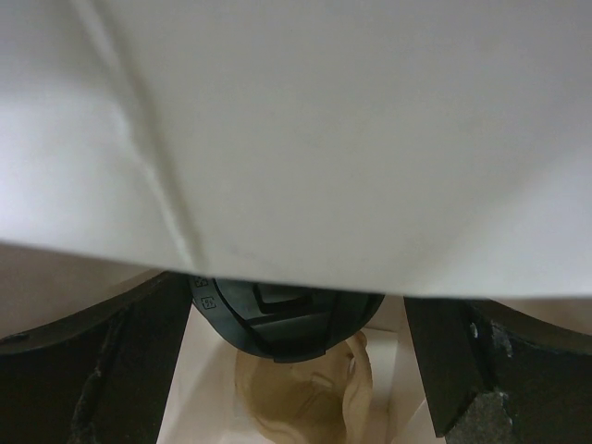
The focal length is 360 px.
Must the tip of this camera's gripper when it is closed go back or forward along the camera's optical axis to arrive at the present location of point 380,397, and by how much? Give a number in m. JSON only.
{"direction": "forward", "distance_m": 0.126}

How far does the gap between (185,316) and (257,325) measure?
2.8cm

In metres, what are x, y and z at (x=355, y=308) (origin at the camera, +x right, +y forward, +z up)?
(0.019, 0.130, -0.031)

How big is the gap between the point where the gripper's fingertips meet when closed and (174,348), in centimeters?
5.5

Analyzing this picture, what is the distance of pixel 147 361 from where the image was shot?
105 millimetres

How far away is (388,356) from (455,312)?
0.187 metres

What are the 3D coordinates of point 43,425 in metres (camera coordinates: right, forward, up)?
(-0.048, 0.066, -0.037)

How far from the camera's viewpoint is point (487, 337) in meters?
0.082

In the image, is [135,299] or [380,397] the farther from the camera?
[380,397]

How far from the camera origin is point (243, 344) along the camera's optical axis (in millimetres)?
141

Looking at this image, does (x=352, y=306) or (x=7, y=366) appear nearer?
(x=7, y=366)

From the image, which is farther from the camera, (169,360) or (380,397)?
(380,397)

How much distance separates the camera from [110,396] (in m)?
0.085

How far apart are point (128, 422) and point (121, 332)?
0.025m

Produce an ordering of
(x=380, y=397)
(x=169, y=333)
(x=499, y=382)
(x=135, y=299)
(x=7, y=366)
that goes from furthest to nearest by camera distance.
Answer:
(x=380, y=397), (x=169, y=333), (x=135, y=299), (x=499, y=382), (x=7, y=366)

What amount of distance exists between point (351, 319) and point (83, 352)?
86 millimetres

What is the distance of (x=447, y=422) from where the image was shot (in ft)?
0.344

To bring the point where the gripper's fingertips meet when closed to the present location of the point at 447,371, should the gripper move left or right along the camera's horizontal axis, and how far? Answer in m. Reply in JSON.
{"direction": "right", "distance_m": 0.044}

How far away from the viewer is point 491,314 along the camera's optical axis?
0.088 meters

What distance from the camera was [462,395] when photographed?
9.5 centimetres

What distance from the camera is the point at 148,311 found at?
10.6 centimetres

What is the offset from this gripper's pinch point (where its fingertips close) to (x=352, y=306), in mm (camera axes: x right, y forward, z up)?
(20, -20, -11)

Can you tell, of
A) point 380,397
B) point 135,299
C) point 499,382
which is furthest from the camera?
point 380,397

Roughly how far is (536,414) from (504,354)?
12 mm

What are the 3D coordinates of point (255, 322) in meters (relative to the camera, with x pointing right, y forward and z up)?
(-0.017, 0.135, -0.037)

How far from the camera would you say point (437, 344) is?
112 mm

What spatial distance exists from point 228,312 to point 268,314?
0.015 m
